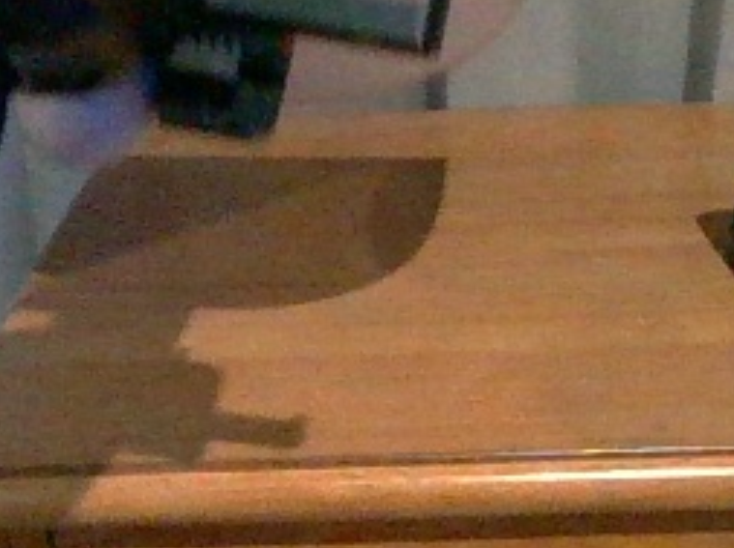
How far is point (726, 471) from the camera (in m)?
0.464
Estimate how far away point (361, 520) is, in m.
0.446
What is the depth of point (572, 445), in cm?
47.5
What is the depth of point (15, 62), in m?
0.268
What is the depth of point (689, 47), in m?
0.829
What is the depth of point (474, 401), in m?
0.468
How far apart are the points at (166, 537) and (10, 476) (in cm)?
7.9
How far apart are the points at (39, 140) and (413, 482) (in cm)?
23.3
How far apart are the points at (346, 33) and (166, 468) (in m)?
0.246
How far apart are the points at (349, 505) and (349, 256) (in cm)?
25.1
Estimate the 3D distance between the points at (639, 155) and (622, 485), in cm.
31.1
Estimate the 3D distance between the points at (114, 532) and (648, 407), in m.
0.240
